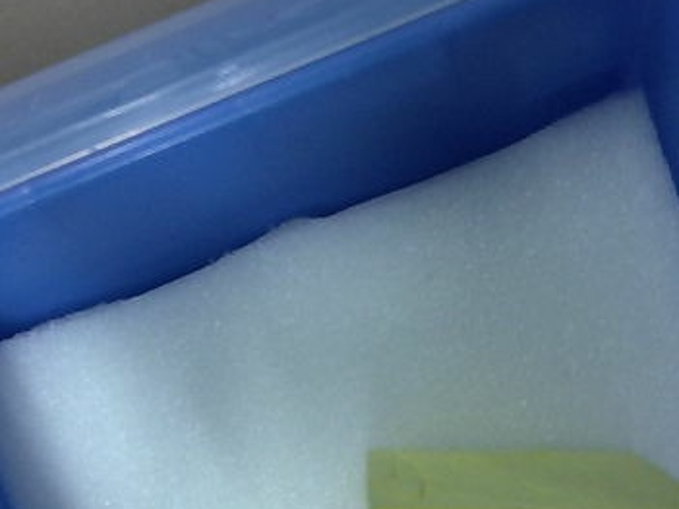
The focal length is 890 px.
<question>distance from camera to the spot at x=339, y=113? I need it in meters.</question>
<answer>0.180 meters</answer>
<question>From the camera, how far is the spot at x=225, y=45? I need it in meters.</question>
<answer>0.180 meters</answer>
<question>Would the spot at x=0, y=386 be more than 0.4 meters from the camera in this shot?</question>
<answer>no</answer>
